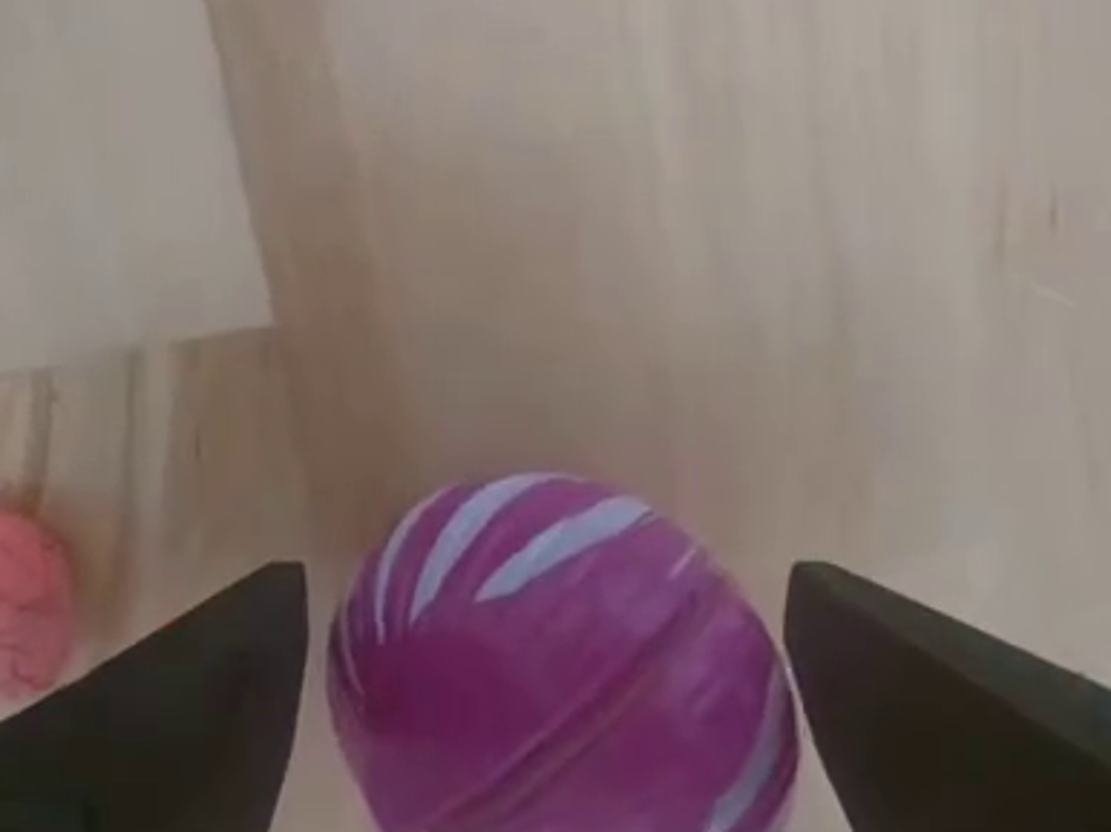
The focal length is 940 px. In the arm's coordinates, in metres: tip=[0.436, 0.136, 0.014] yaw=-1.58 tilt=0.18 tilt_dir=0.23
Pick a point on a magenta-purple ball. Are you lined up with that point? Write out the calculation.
Magenta-purple ball: at (551, 701)
Where the gripper would land: (565, 591)
Offset right in the picture ≈ -0.002 m
Offset up in the picture ≈ -0.006 m
Picture right, in the arm's axes = (cos(yaw), sin(yaw)) = (cos(-1.58), sin(-1.58)) = (-0.009, -1.000)
Picture up, in the arm's axes = (-sin(yaw), cos(yaw)) = (1.000, -0.009)
Move = offset right × picture right + offset up × picture up = -0.002 × (-0.009, -1.000) + (-0.006) × (1.000, -0.009) = (-0.006, 0.002) m
Goal = tip + move = (0.436, 0.136) + (-0.006, 0.002) = (0.430, 0.138) m
Length of the move = √((-0.006)² + 0.002²) = 0.006 m
Lined up (within 0.02 m)? 0.006 < 0.02, so yes
